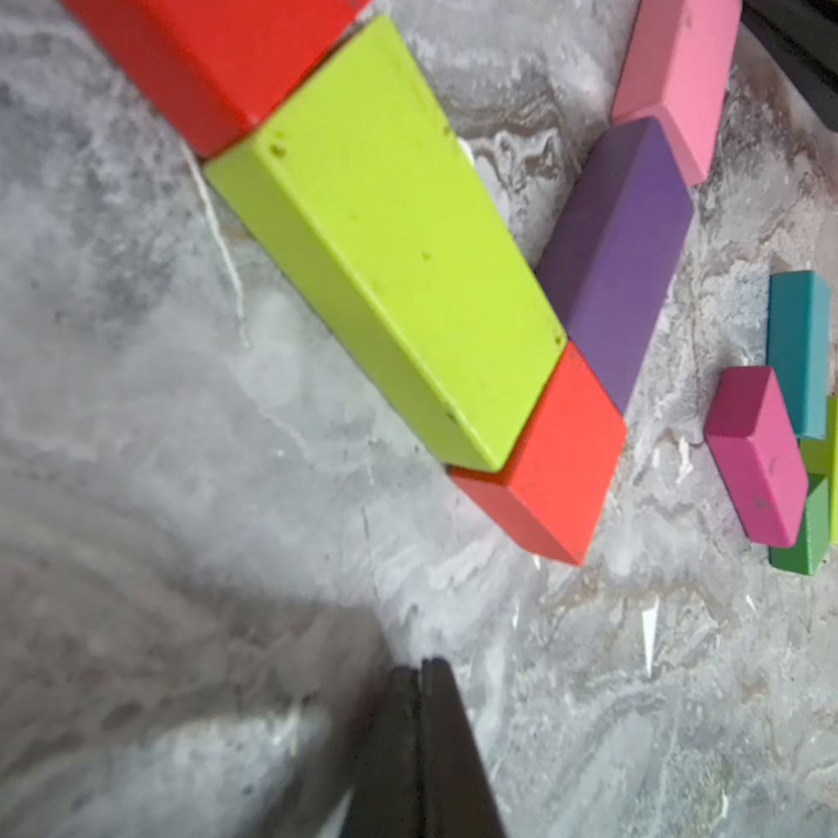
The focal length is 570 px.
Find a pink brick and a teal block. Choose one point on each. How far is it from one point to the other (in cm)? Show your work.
Pink brick: at (748, 420), depth ≈ 17.6 cm
Teal block: at (798, 293), depth ≈ 21.8 cm
Gap in the image plane ≈ 6.1 cm
Depth gap = 21.8 - 17.6 = 4.2 cm
Total distance = √(gap in the image plane² + depth gap²) = √(6.1² + 4.2²) = 7.4 cm
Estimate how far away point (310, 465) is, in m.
0.085
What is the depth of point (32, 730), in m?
0.062
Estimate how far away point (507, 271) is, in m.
0.093
